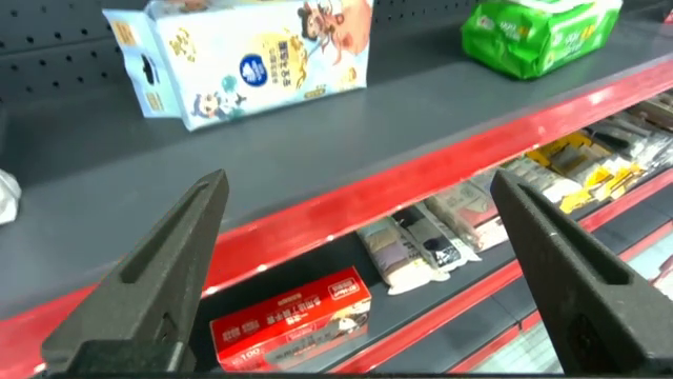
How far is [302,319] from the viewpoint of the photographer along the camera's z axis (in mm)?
527

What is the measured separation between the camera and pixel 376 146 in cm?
32.5

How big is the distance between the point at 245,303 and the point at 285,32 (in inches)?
20.96

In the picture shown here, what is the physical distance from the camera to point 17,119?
1.253 ft

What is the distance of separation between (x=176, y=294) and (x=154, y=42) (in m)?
0.32

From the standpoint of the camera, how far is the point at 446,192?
84.2 centimetres

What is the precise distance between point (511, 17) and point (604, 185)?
663mm

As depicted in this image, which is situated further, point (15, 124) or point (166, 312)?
point (15, 124)

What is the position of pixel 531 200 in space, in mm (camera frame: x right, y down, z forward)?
(62, 2, 111)

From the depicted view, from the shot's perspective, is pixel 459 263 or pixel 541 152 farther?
pixel 541 152

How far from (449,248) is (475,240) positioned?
0.293 ft

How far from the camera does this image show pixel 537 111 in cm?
37.6

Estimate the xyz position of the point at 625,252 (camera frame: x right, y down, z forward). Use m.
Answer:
(1.039, 0.211, 1.239)

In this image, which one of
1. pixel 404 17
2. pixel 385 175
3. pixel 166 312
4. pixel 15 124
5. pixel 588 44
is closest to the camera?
pixel 166 312

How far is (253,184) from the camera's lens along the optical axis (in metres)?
0.29

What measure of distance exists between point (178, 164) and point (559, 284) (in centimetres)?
31.0

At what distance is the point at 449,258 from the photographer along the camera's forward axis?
683 millimetres

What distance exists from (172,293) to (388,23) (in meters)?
0.60

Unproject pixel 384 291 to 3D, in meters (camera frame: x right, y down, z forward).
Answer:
(0.093, 0.197, 0.696)

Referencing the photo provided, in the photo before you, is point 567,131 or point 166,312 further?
point 567,131

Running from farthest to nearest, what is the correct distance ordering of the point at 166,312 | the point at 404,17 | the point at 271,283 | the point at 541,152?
the point at 541,152 → the point at 271,283 → the point at 404,17 → the point at 166,312

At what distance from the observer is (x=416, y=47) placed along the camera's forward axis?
520mm

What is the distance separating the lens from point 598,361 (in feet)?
0.25
